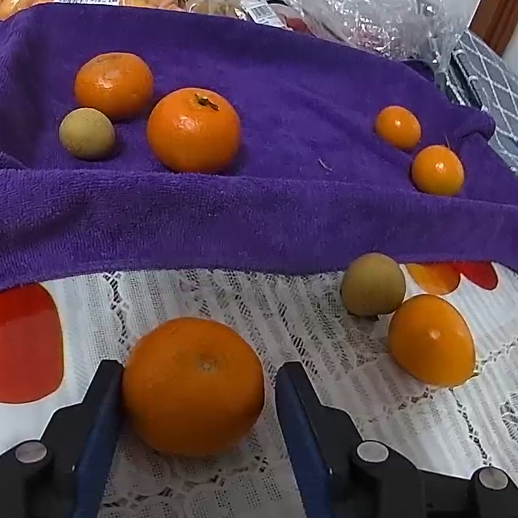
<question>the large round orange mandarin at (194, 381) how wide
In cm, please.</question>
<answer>3.7</answer>
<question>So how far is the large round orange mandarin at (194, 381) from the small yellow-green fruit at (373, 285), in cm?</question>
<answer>8.8</answer>
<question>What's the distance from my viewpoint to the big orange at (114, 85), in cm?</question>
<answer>19.4</answer>
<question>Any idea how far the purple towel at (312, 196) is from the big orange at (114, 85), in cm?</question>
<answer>11.4</answer>
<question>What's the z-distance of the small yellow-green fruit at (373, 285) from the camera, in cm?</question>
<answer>15.4</answer>
